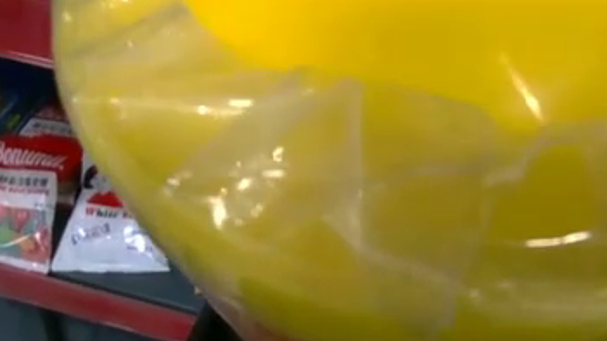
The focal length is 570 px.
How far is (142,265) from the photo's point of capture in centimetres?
66.8

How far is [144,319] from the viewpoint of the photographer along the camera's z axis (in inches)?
26.27

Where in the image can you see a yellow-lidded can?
(466, 123)

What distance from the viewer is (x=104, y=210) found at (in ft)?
2.27

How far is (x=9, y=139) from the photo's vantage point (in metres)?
0.76

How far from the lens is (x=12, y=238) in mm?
693

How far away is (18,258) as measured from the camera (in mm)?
686

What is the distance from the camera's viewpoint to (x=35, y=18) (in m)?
0.32

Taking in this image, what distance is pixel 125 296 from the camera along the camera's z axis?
2.174ft
